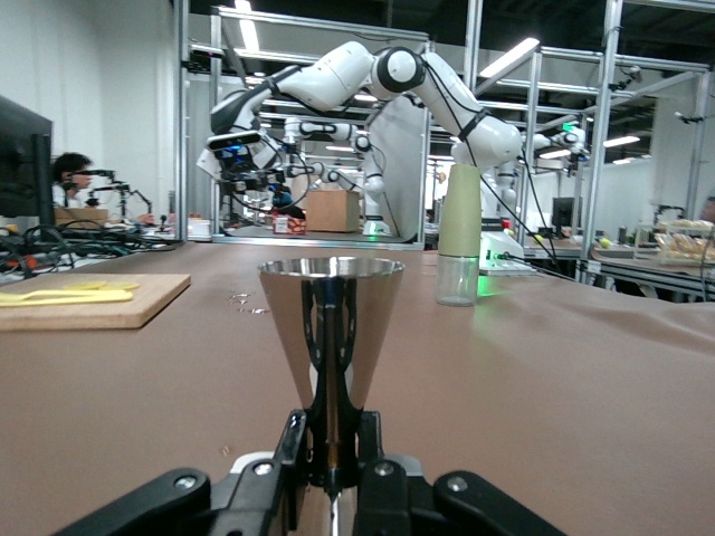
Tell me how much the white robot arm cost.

I can't tell the robot arm's price from this photo.

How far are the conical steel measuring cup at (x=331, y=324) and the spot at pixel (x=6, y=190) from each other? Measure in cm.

About 142.5 cm

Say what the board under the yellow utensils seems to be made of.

It seems to be made of wood.

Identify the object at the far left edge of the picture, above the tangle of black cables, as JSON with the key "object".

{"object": "black monitor"}

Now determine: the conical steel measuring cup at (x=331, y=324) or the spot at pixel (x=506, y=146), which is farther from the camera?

The spot at pixel (x=506, y=146)

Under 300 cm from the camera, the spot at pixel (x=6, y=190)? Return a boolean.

True

